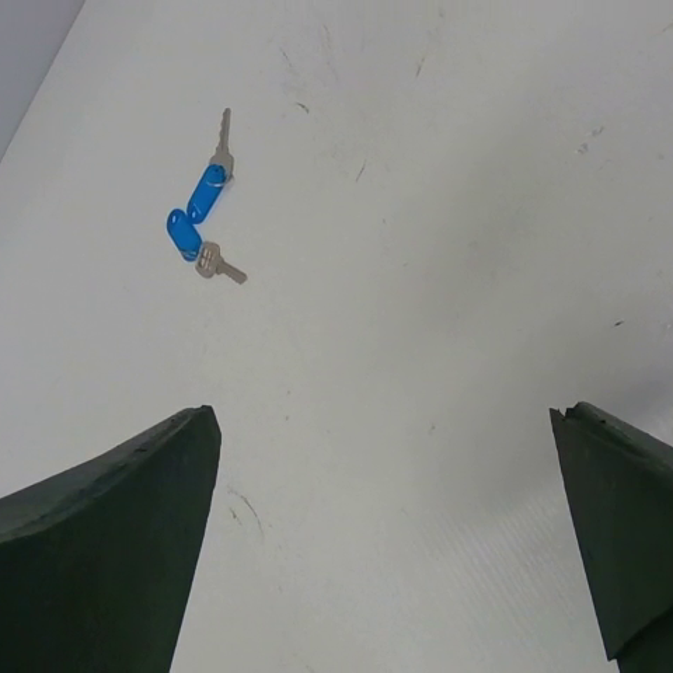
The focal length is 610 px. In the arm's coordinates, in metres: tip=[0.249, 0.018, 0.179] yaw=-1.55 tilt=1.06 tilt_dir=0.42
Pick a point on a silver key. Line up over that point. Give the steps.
Silver key: pixel (208, 265)
Where the gripper would land: (591, 392)
Offset right in the picture ≈ -0.273 m
Offset up in the picture ≈ 0.089 m
Picture right, in the arm's axes = (cos(yaw), sin(yaw)) = (cos(-1.55), sin(-1.55)) = (0.021, -1.000)
Picture up, in the arm's axes = (-sin(yaw), cos(yaw)) = (1.000, 0.021)
Move = offset right * picture right + offset up * picture up = -0.273 * (0.021, -1.000) + 0.089 * (1.000, 0.021) = (0.083, 0.275) m
Target = tip + move = (0.249, 0.018) + (0.083, 0.275) = (0.332, 0.293) m
Distance to move = sqrt(0.083^2 + 0.275^2) = 0.287 m
Lined up before moving (within 0.02 m)? 0.287 >= 0.02, so no
